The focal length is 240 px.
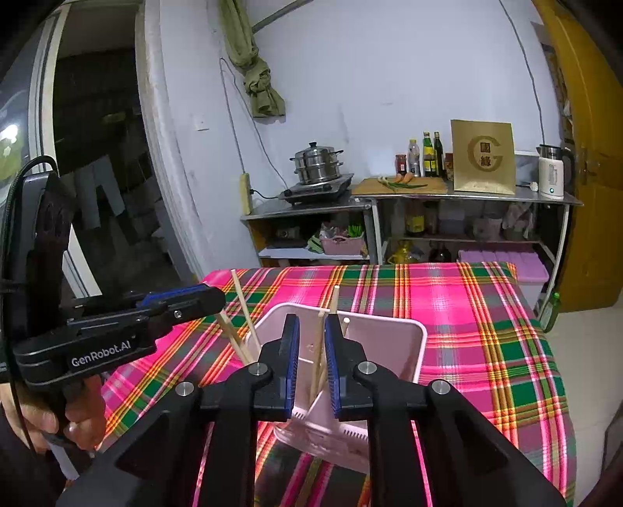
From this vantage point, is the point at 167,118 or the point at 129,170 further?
the point at 129,170

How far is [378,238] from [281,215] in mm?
498

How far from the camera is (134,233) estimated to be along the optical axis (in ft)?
8.12

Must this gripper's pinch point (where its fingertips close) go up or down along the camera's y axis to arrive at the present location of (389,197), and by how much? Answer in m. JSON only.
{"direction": "up", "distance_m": 0.312}

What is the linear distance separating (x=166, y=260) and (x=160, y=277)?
0.959 feet

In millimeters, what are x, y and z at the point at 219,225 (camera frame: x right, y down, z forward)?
(-480, -191, 1203)

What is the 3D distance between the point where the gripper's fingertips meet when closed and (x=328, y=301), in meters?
0.33

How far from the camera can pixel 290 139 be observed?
4.847ft

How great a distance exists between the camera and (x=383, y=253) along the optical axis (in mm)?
1199

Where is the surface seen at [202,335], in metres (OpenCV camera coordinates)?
(-0.214, 0.147, 0.429)

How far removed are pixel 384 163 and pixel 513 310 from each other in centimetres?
123.4

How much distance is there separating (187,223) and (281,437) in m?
1.12

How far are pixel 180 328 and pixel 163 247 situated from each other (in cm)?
229.2

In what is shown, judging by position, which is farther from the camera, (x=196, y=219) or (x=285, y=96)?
(x=285, y=96)

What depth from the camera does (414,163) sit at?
3.958 ft

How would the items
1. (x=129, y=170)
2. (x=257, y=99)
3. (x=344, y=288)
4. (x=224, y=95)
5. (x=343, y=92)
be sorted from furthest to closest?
(x=129, y=170) → (x=257, y=99) → (x=343, y=92) → (x=224, y=95) → (x=344, y=288)

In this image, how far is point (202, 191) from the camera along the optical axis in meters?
1.09

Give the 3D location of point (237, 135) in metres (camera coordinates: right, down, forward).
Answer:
(-0.424, -0.734, 1.221)

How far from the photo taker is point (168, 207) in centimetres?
112.1

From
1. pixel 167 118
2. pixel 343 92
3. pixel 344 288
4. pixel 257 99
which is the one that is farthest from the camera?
pixel 257 99

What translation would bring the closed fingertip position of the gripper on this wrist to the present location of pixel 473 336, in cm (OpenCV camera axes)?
(24.2, 7.5, 15.4)

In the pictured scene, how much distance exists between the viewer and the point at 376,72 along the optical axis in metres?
1.04

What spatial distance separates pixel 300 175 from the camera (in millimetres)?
1260

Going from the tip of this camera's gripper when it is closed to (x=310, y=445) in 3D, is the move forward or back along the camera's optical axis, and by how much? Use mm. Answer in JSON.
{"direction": "forward", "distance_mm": 67}

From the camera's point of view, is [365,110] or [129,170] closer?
[365,110]

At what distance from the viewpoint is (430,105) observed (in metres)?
1.02

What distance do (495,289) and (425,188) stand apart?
2.357 ft
